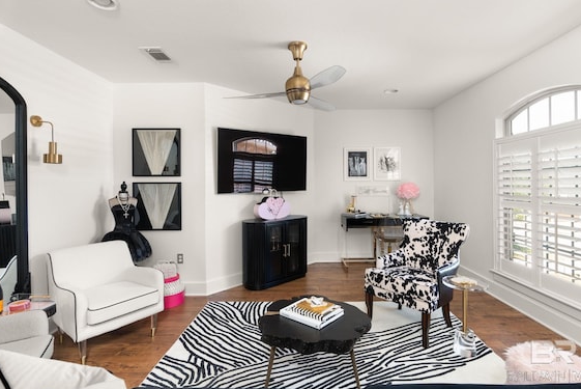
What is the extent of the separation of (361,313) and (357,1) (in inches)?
84.9

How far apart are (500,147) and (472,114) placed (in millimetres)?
705

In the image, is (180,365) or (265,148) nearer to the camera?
(180,365)

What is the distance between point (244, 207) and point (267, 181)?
0.50m

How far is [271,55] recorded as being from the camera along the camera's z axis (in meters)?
2.81

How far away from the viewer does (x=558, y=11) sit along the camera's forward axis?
6.65ft

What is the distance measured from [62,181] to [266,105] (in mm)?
2552

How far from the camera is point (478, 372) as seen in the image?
6.57 ft

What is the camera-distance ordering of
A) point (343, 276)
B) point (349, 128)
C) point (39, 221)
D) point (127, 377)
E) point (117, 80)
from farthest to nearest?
point (349, 128) > point (343, 276) > point (117, 80) > point (39, 221) > point (127, 377)

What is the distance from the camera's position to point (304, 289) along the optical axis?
3.76 metres

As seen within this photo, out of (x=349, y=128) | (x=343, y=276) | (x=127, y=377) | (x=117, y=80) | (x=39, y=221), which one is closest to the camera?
(x=127, y=377)

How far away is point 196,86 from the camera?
3.61m

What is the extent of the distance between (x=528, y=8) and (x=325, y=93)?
2.37 m

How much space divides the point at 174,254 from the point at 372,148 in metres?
3.44

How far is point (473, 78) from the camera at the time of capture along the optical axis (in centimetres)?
339

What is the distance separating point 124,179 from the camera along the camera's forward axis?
145 inches

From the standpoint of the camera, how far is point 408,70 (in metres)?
3.17

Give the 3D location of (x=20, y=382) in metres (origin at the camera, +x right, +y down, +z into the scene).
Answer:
(-0.66, 0.46, 0.77)

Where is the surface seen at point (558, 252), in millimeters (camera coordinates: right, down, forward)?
(2370, 510, 2517)

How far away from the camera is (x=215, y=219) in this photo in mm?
3804

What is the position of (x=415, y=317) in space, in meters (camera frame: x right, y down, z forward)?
(1.22, 1.20, 2.86)

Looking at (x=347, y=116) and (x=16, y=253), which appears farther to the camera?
(x=347, y=116)

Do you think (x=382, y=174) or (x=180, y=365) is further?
(x=382, y=174)
